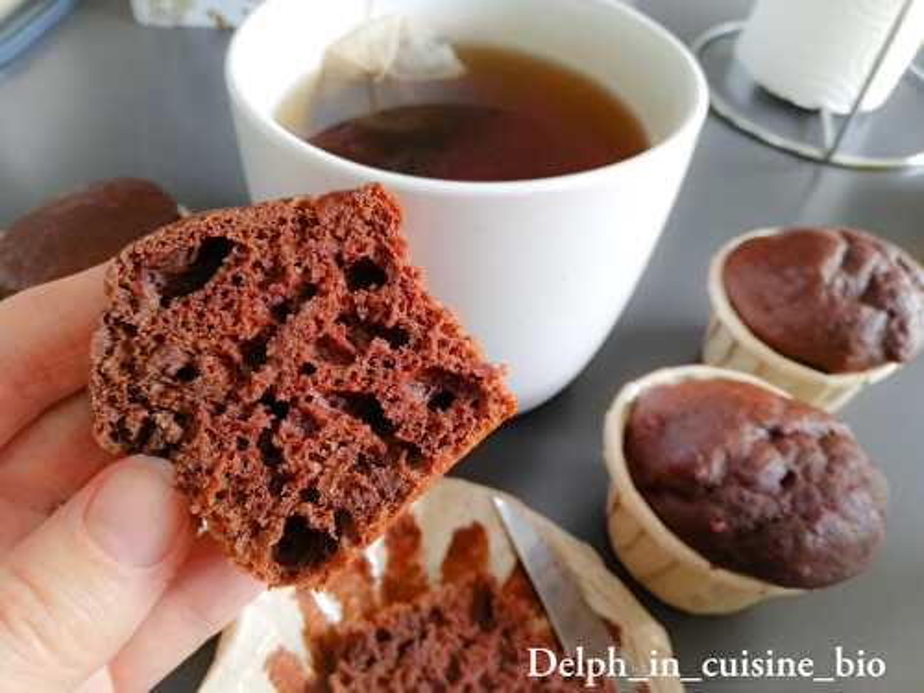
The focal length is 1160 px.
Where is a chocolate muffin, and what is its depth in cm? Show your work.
Pixel: (291, 376)
Edges: (113, 268), (446, 468)
Span in pixels = √((446 - 113)² + (468 - 268)²) = 388 px
Real span ≈ 5.7 cm
Distance from the camera = focal length · real span / span in pixels = 1160 · 5.7 / 388 = 17.0 cm
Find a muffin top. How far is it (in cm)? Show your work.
Pixel: (756, 481)
Edges: (631, 414), (878, 544)
Span in pixels = √((878 - 631)² + (544 - 414)²) = 279 px
Real span ≈ 5.5 cm
Distance from the camera = focal length · real span / span in pixels = 1160 · 5.5 / 279 = 22.9 cm
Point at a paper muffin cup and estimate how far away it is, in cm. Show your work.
Pixel: (653, 534)
Edges: (629, 383), (697, 612)
Span in pixels = √((697 - 629)² + (612 - 383)²) = 239 px
Real span ≈ 4.8 cm
Distance from the camera = focal length · real span / span in pixels = 1160 · 4.8 / 239 = 23.3 cm
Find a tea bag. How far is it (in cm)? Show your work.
Pixel: (381, 71)
Edges: (309, 100), (449, 45)
Span in pixels = √((449 - 309)² + (100 - 45)²) = 150 px
Real span ≈ 3.0 cm
Distance from the camera = focal length · real span / span in pixels = 1160 · 3.0 / 150 = 23.2 cm
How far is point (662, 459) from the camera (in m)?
0.23
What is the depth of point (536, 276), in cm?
20.7
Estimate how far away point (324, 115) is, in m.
0.23
